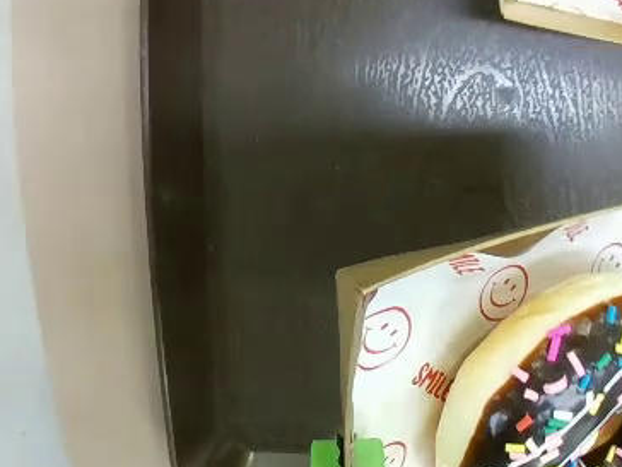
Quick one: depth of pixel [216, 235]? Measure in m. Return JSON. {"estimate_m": 0.265}
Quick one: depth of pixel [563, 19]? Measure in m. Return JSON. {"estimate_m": 0.211}
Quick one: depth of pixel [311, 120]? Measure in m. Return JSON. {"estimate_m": 0.251}
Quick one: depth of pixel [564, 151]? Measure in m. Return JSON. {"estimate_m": 0.250}
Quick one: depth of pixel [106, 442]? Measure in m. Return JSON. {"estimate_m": 0.304}
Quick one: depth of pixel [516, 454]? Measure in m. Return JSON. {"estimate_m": 0.139}
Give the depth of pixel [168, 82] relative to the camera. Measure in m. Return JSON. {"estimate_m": 0.237}
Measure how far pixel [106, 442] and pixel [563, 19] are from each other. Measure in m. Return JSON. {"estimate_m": 0.294}
